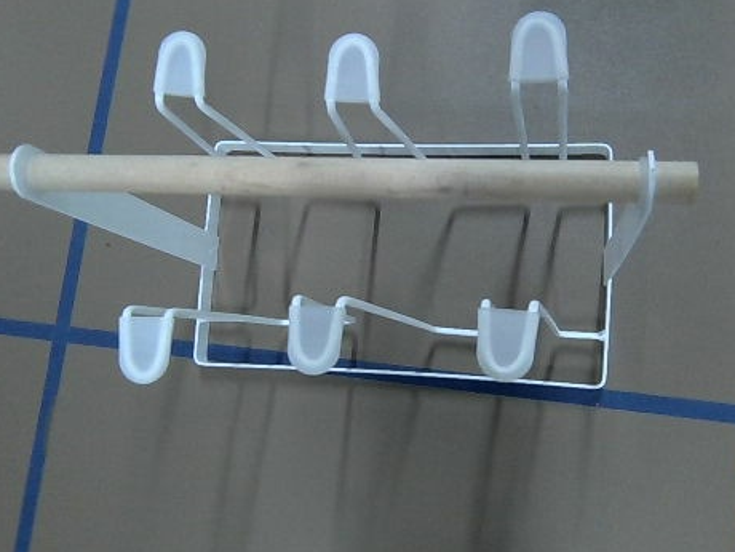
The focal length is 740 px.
the spot at (184,285) distance from lens (cm)	44.6
the spot at (352,392) to the spot at (184,285) straight line (cm)	12.0
camera-nearest of the spot at (277,192) and the spot at (42,133)	spot at (277,192)
the spot at (42,133) to the spot at (339,220) straight line (cm)	20.5
the spot at (339,220) depth from viewpoint (cm)	43.0
